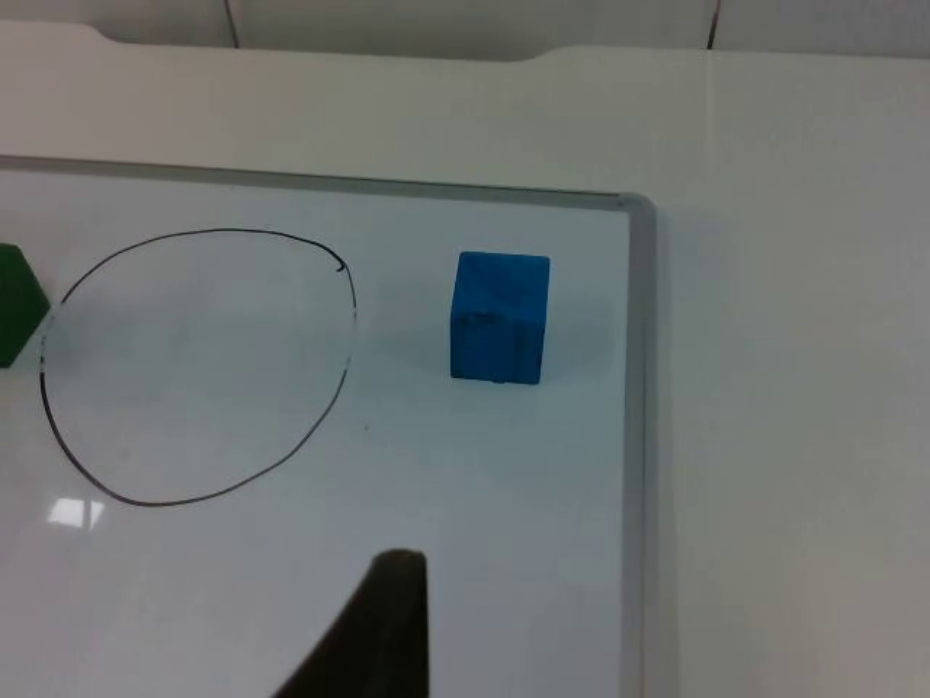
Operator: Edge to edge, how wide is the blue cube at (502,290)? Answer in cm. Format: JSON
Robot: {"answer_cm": 4.8}
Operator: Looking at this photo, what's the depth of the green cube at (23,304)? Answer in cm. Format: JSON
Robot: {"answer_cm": 50.2}
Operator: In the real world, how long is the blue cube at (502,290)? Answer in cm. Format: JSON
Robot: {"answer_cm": 6.8}
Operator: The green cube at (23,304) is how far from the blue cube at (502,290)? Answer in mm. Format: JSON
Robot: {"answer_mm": 270}
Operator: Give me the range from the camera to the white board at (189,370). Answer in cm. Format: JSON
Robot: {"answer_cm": 49.3}
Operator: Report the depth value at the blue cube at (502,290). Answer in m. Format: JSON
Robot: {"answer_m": 0.456}
